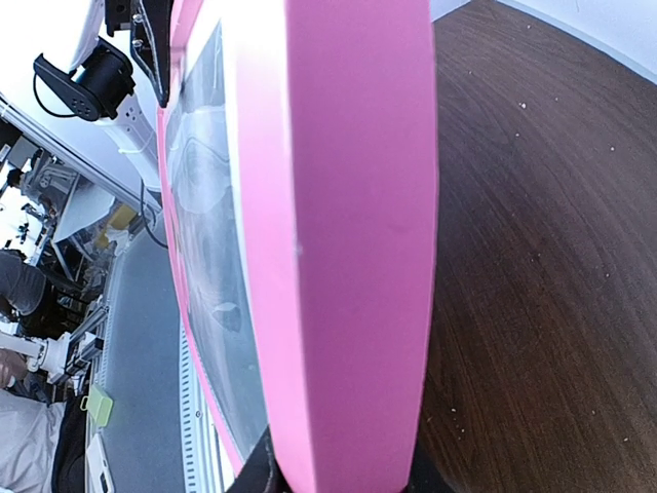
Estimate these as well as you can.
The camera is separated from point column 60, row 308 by 2382 mm.
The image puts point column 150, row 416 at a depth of 511 mm.
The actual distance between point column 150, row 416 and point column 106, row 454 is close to 215 mm.
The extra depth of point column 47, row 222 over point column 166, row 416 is 2579 mm.
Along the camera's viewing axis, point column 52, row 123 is 624 mm out.
